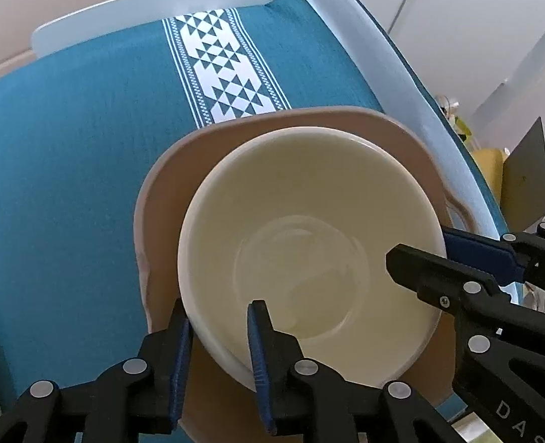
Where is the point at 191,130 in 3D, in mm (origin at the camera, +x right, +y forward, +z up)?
(-54, 203, 63)

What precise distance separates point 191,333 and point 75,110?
199 millimetres

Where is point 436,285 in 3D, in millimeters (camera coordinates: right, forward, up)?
(66, 110, -24)

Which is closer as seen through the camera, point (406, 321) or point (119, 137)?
point (406, 321)

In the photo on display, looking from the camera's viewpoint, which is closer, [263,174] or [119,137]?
[263,174]

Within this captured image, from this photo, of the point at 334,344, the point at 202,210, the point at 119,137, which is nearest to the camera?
the point at 202,210

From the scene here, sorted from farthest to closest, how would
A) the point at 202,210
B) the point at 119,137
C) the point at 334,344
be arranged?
the point at 119,137 → the point at 334,344 → the point at 202,210

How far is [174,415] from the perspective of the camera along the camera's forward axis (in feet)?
0.202

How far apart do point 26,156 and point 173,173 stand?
0.494 ft

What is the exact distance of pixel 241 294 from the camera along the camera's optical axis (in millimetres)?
143

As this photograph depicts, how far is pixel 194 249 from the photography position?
10.9 cm

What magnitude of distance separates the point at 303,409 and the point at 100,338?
13.8 cm

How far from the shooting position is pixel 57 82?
19.6 centimetres

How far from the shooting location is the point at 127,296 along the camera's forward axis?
16.2cm

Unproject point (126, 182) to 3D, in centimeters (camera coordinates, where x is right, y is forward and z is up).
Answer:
(-9.3, 18.4, 2.7)

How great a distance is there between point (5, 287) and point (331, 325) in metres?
0.205

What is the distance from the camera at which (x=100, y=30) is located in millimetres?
213

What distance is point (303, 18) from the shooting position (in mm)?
251

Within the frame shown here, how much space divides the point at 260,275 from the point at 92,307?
10.2cm

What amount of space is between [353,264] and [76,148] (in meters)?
0.196

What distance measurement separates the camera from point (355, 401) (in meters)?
0.069

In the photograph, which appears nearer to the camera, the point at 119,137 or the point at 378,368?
the point at 378,368

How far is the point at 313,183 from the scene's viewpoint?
0.144 meters
